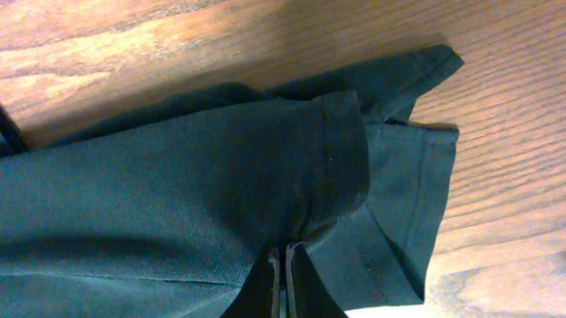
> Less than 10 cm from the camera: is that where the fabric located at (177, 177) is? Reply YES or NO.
NO.
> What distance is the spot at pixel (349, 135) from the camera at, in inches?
5.4 in.
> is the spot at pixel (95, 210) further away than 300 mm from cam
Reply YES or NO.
NO.
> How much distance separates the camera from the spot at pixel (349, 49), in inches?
6.2 in.
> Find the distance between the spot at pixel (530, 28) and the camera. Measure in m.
0.150 m.
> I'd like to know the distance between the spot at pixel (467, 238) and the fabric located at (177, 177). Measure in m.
0.180 m.
